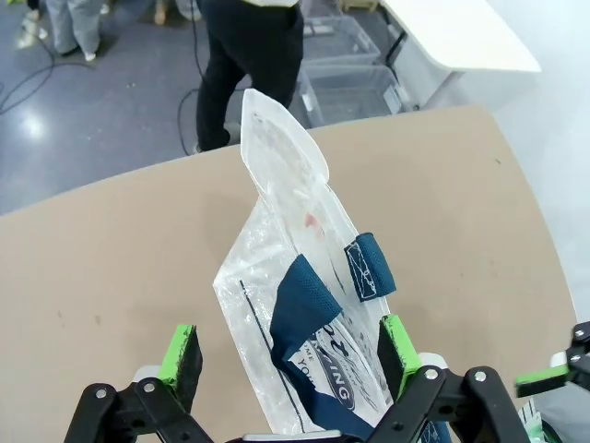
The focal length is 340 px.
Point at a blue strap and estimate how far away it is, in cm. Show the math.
Position in the image: (367, 263)
Edges: (350, 271), (385, 261)
Size in pixels = √((385 − 350)² + (271 − 261)²) = 36 px
True size ≈ 2.0 cm
Distance from the camera = focal length × true size / size in pixels = 340 × 2.0 / 36 = 18.9 cm
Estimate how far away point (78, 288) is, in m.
0.369
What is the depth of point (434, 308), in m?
0.459
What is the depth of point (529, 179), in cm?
117.6
